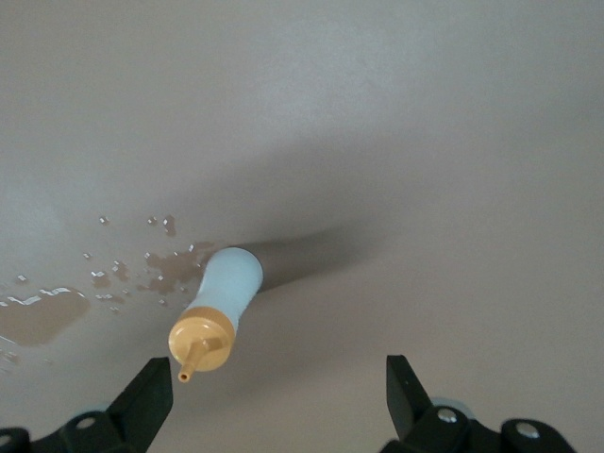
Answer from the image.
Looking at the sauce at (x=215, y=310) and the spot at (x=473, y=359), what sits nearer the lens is the sauce at (x=215, y=310).
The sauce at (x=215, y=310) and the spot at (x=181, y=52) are 0.28m apart.
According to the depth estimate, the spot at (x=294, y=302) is 0.47m from the camera.
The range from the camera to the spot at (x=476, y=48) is 0.39m.
